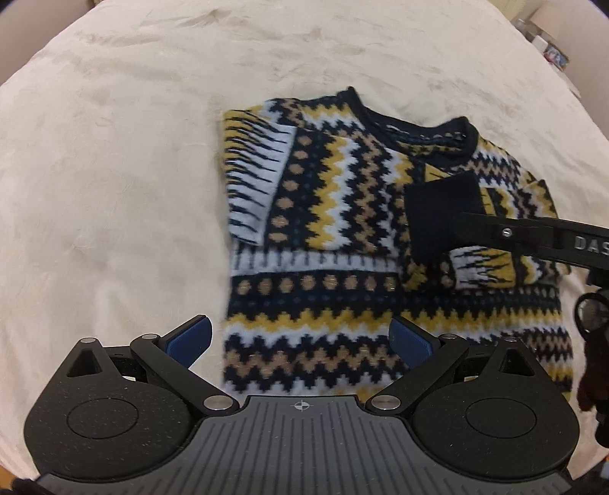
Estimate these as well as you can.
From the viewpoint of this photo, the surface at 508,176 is 28.9 centimeters away.
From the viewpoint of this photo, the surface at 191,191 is 23.0 centimeters away.
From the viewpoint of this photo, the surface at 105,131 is 24.0 centimeters away.
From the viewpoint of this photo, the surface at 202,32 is 31.7 centimeters away.
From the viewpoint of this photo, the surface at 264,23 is 34.2 centimeters away.
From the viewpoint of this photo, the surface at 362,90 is 31.2 centimeters away.
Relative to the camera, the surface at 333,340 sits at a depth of 20.0 centimeters.
